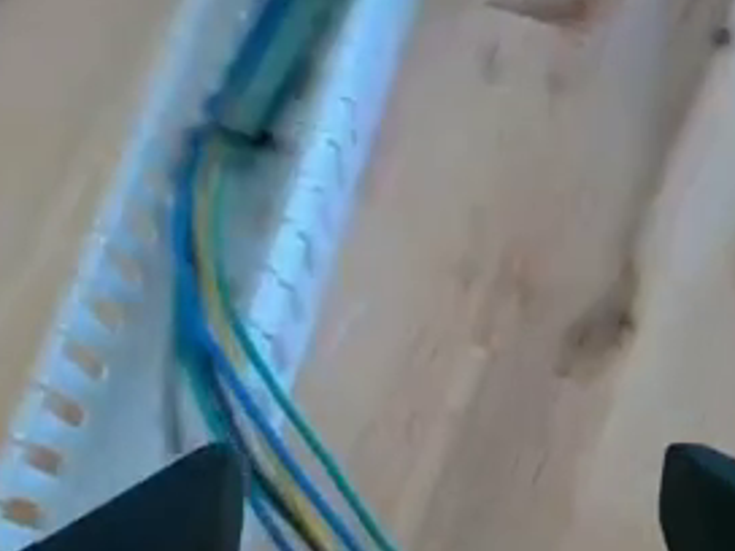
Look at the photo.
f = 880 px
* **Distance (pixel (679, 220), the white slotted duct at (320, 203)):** 0.108 m.
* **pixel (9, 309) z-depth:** 0.270 m.
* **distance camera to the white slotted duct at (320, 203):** 0.275 m.
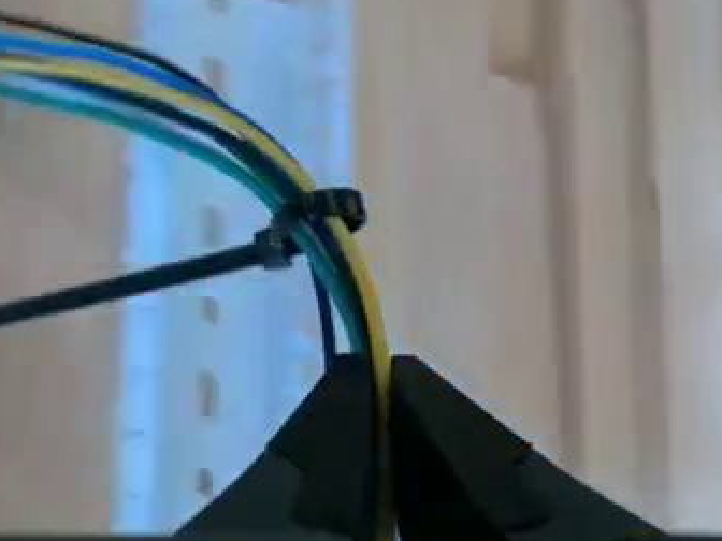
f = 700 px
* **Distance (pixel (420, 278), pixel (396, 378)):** 0.153 m.
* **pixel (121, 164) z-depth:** 0.201 m.
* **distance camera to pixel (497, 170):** 0.266 m.
